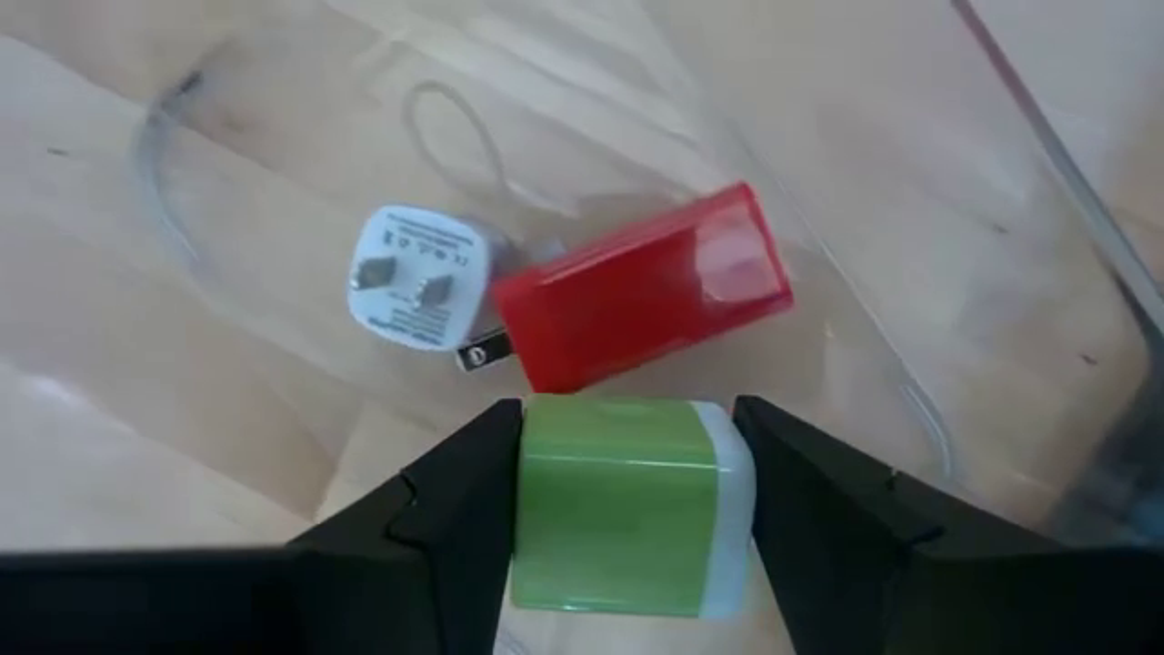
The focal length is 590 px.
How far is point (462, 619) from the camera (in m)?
0.069
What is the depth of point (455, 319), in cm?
12.8
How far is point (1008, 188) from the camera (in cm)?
15.5
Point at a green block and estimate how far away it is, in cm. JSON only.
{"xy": [628, 504], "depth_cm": 9.2}
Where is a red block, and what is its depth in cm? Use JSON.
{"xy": [646, 310], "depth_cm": 11.9}
